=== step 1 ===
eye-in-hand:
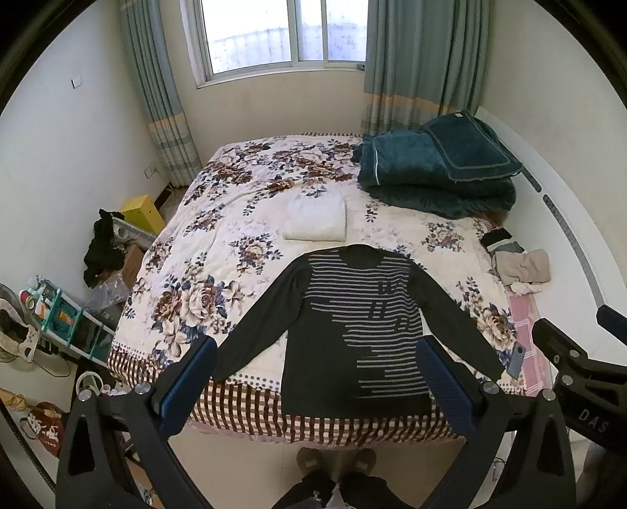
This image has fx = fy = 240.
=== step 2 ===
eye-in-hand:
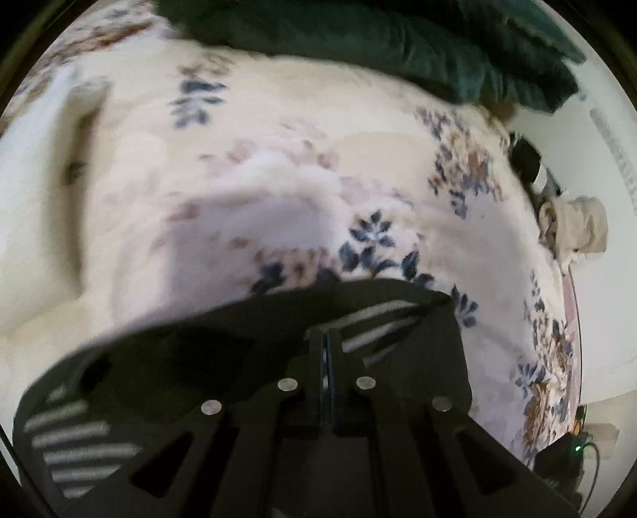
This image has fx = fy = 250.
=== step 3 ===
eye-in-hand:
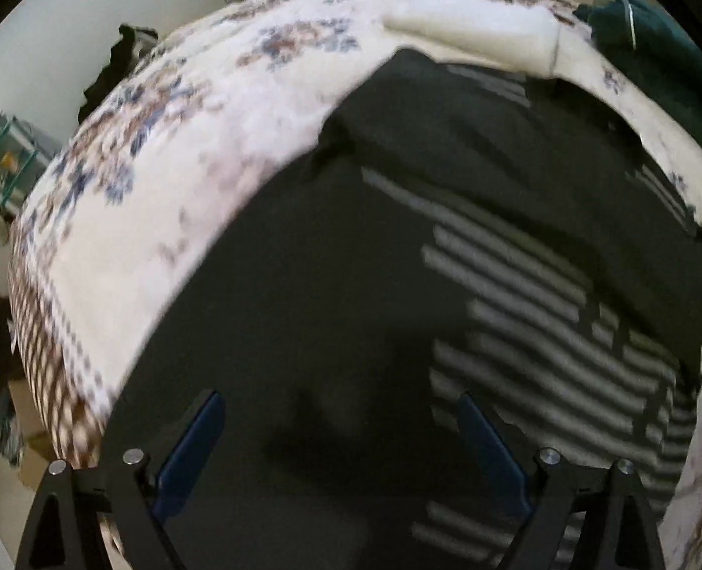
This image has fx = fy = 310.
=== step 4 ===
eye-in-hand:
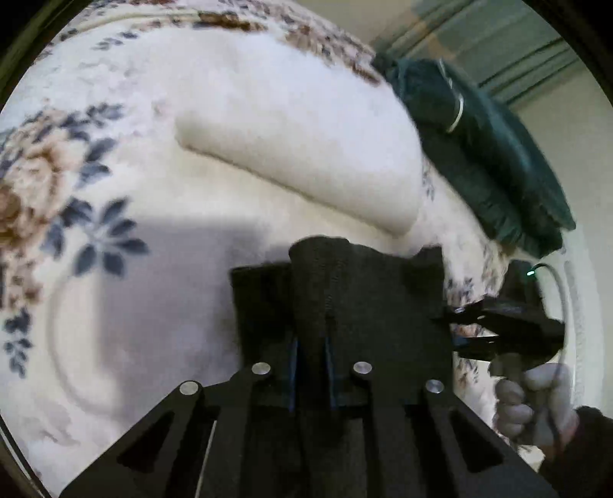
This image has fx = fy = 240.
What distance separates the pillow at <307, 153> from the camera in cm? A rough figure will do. 19 centimetres
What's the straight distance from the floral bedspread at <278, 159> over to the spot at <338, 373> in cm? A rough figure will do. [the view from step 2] 17 centimetres
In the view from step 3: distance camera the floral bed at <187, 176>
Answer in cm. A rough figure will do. 27 centimetres
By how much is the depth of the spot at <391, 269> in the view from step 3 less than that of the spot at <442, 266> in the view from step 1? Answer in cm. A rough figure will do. 72 centimetres
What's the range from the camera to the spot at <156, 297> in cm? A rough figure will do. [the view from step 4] 13 centimetres
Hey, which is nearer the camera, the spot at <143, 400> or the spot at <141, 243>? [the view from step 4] the spot at <143, 400>
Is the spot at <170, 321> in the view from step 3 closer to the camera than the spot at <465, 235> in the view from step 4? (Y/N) Y
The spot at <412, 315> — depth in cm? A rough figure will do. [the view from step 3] 18 centimetres
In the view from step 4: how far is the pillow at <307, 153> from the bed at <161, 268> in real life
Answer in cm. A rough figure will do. 15 centimetres
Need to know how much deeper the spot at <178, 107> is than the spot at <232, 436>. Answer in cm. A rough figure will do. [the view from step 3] 18 centimetres
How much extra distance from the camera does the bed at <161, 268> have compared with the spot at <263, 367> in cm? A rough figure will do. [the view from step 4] 6 centimetres
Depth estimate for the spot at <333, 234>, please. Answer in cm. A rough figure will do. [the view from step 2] 18 centimetres
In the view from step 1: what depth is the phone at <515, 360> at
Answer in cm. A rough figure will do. 65 centimetres
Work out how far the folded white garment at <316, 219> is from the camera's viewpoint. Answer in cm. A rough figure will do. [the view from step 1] 99 centimetres
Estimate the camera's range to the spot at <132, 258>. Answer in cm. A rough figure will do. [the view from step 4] 13 centimetres
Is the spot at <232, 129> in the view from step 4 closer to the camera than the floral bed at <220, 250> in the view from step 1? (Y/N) Y
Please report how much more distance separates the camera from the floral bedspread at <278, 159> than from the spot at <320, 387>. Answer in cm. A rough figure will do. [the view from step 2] 10 centimetres
